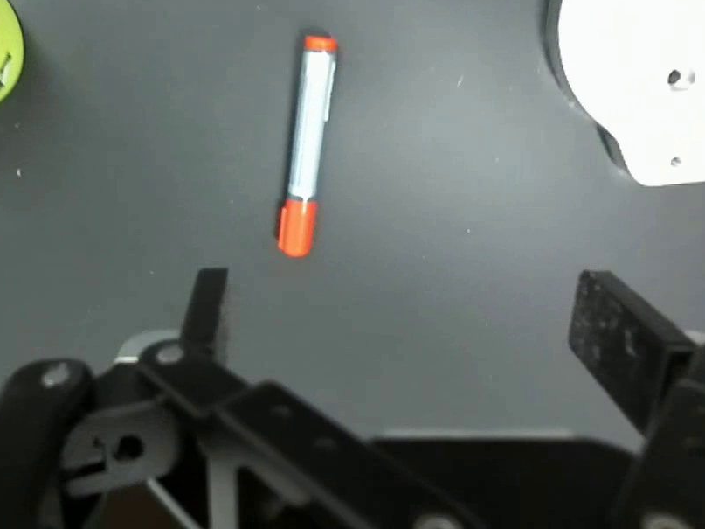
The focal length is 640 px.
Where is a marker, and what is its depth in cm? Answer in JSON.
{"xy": [310, 128], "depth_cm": 35.9}
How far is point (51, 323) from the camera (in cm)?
42.7
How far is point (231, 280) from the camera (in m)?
0.41
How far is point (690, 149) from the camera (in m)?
0.35
